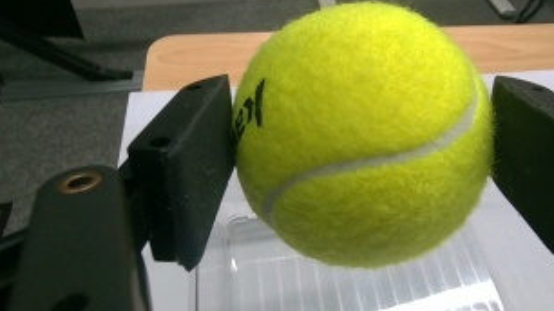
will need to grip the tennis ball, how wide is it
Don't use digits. Sixty-five millimetres.
